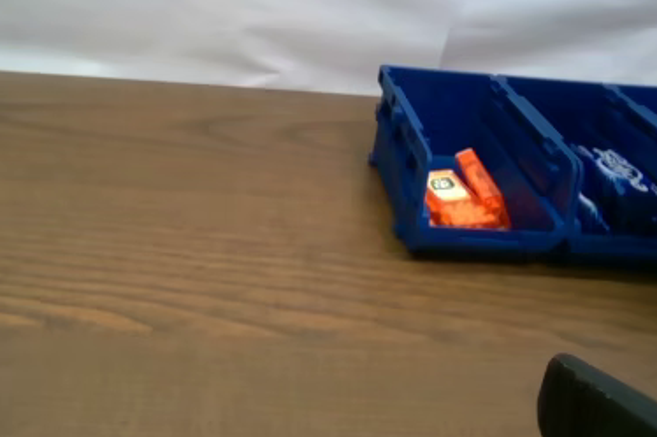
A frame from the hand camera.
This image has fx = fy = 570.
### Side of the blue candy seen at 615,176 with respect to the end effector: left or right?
right

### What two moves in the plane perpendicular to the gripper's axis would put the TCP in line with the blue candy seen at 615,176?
right by 24.5 cm, then down by 11.0 cm

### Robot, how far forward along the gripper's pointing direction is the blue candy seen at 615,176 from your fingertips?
approx. 31.6 cm

